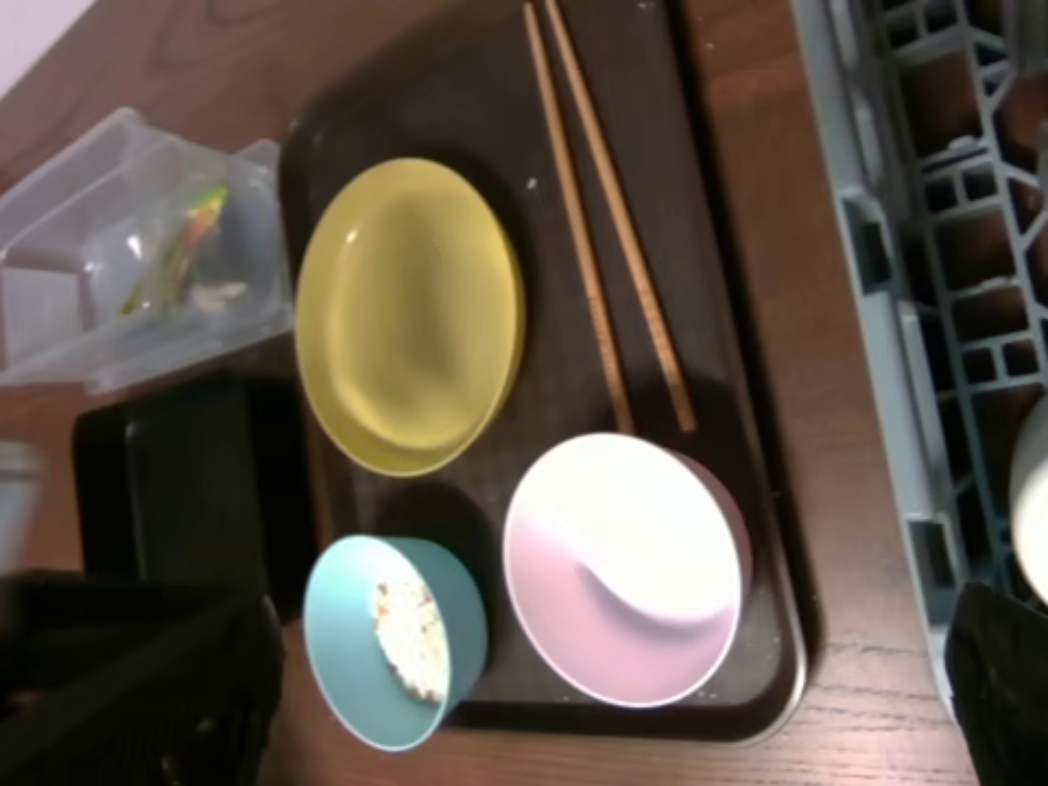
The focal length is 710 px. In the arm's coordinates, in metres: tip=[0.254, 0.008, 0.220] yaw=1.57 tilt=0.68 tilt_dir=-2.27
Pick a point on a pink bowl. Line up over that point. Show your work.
Pink bowl: pixel (629, 555)
Where the gripper would land: (898, 472)
Gap right in the image ~ -0.124 m
Gap up in the image ~ -0.050 m
Image right, in the arm's axes = (cos(yaw), sin(yaw)) = (cos(1.57), sin(1.57)) = (0.001, 1.000)
Image up, in the arm's axes = (-sin(yaw), cos(yaw)) = (-1.000, 0.001)
Move = gap right * image right + gap up * image up = -0.124 * (0.001, 1.000) + (-0.050) * (-1.000, 0.001) = (0.050, -0.124) m
Target = tip + move = (0.254, 0.008) + (0.050, -0.124) = (0.304, -0.116) m
Distance to move = sqrt(0.050**2 + (-0.124)**2) = 0.134 m
Lined up to begin with (within 0.02 m)? 0.134 >= 0.02, so no
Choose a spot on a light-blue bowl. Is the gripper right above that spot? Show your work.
Light-blue bowl: pixel (380, 712)
Where the gripper would land: (898, 472)
Gap right in the image ~ -0.281 m
Gap up in the image ~ -0.161 m
Image right, in the arm's axes = (cos(yaw), sin(yaw)) = (cos(1.57), sin(1.57)) = (0.001, 1.000)
Image up, in the arm's axes = (-sin(yaw), cos(yaw)) = (-1.000, 0.001)
Move = gap right * image right + gap up * image up = -0.281 * (0.001, 1.000) + (-0.161) * (-1.000, 0.001) = (0.161, -0.281) m
Target = tip + move = (0.254, 0.008) + (0.161, -0.281) = (0.415, -0.273) m
Distance to move = sqrt(0.161**2 + (-0.281)**2) = 0.324 m
Lined up (within 0.02 m)? 0.324 >= 0.02, so no
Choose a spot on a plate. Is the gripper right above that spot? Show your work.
Plate: pixel (411, 291)
Where the gripper would land: (898, 472)
Gap right in the image ~ -0.279 m
Gap up in the image ~ 0.091 m
Image right, in the arm's axes = (cos(yaw), sin(yaw)) = (cos(1.57), sin(1.57)) = (0.001, 1.000)
Image up, in the arm's axes = (-sin(yaw), cos(yaw)) = (-1.000, 0.001)
Move = gap right * image right + gap up * image up = -0.279 * (0.001, 1.000) + 0.091 * (-1.000, 0.001) = (-0.091, -0.279) m
Target = tip + move = (0.254, 0.008) + (-0.091, -0.279) = (0.163, -0.271) m
Distance to move = sqrt((-0.091)**2 + (-0.279)**2) = 0.293 m
Lined up (within 0.02 m)? 0.293 >= 0.02, so no
